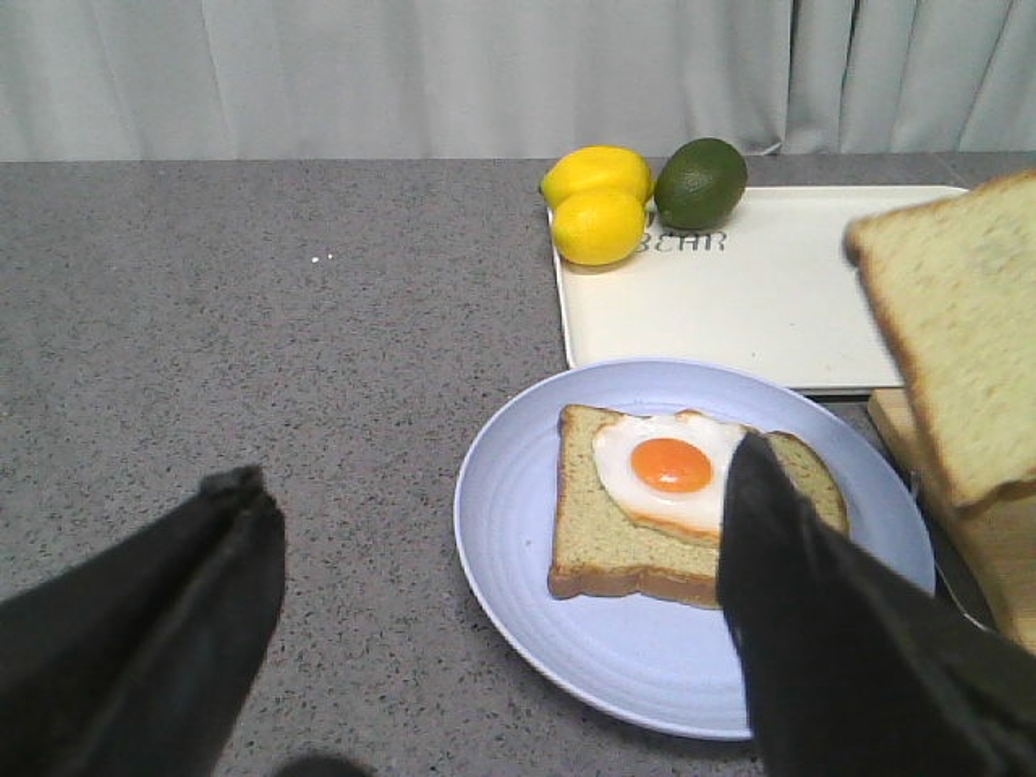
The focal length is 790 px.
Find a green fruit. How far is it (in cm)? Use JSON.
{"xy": [700, 186], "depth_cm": 61.4}
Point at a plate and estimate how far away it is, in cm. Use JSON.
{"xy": [653, 662], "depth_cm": 35.2}
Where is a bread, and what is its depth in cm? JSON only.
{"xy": [947, 266], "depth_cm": 29.1}
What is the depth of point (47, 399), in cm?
48.9
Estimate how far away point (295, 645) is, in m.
0.359
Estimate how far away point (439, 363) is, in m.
0.518
